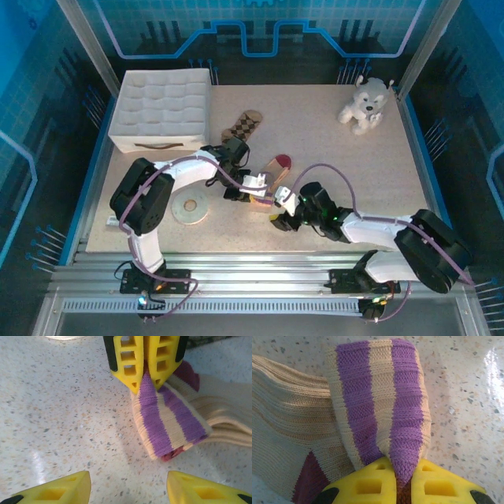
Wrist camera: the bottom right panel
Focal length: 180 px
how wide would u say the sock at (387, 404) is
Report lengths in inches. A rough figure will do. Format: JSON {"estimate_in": 2}
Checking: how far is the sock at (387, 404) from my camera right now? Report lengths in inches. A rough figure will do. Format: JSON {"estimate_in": 3}
